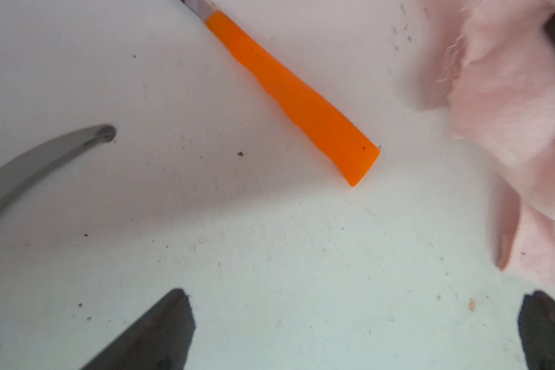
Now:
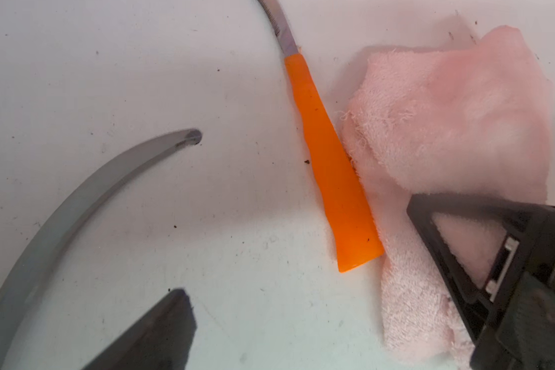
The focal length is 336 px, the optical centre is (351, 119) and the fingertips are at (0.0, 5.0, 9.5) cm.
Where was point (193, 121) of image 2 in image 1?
[106, 115]
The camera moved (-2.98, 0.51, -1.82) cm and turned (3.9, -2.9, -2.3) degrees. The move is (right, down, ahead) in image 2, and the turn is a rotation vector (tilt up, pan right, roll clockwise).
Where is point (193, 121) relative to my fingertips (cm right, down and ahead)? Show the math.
In image 1: (106, 115)
Lens distortion: small
Corrected for the turn = (106, 115) rotated by (-3.9, 2.9, 2.3) degrees = (131, 128)
Shift in x = 131 - 193 = -62 px
Pixels from centre = 131 - 351 = -220 px
Depth = (focal length · move right - pixels from centre · move ahead) / shift = (336 · (-2.98) - (-220) · (-1.82)) / (-62) = (-1001.28 - 400.4) / (-62) = -1401.68 / (-62) = 22.6 cm
Right of the camera = (x - centre x) · depth / focal length = (193 - 351) · 22.6 / 336 = -10.6 cm
Down from the camera = (y - centre y) · depth / focal length = (121 - 119) · 22.6 / 336 = 0.1 cm
From the fingertips = (right, down, depth) - fingertips = (-10.6, 0.1, 22.6) - (0.0, 5.0, 9.5) = (-10.6, -4.9, 13.1) cm
Between the fingers? no
